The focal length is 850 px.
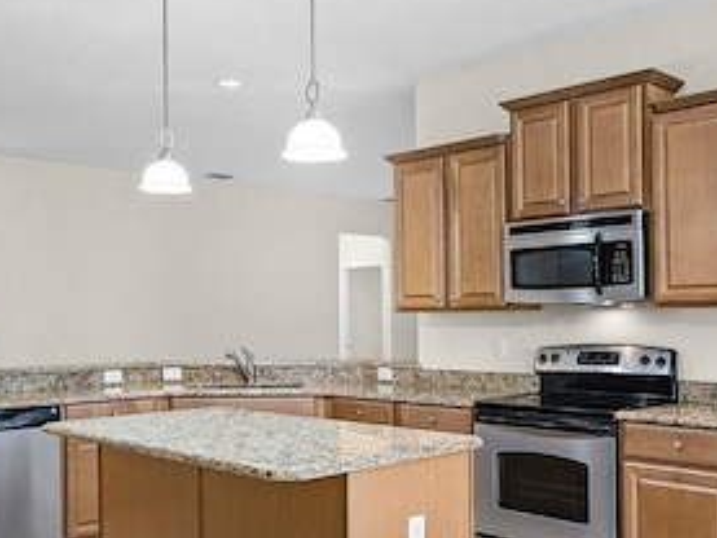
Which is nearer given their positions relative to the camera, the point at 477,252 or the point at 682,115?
the point at 682,115

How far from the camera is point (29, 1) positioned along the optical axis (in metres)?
3.79

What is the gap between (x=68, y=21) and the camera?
4055mm

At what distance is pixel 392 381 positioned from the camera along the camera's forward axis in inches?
209

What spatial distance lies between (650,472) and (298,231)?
6.29 meters

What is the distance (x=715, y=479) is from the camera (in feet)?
10.7

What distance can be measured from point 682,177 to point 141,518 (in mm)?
2674

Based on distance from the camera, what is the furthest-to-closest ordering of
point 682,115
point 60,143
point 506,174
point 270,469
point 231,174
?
point 231,174 → point 60,143 → point 506,174 → point 682,115 → point 270,469

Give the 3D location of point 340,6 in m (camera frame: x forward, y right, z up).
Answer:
(3.91, -0.09, 1.18)

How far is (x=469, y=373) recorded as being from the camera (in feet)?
15.9

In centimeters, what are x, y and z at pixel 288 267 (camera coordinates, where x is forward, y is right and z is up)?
(921, -77, 0)

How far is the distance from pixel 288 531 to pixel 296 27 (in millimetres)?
2517

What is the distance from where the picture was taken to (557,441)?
12.2 feet

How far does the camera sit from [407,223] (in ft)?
16.1

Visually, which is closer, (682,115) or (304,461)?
(304,461)

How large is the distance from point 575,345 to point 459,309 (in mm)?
663

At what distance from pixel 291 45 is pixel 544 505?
2.60 metres

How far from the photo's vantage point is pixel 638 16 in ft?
13.5

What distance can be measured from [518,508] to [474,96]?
7.55ft

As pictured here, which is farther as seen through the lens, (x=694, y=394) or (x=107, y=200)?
(x=107, y=200)

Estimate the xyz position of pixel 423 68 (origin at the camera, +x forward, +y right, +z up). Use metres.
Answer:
(4.89, 0.36, 1.13)

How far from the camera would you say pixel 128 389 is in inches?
206

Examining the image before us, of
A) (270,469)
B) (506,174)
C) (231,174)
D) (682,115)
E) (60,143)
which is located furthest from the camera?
(231,174)
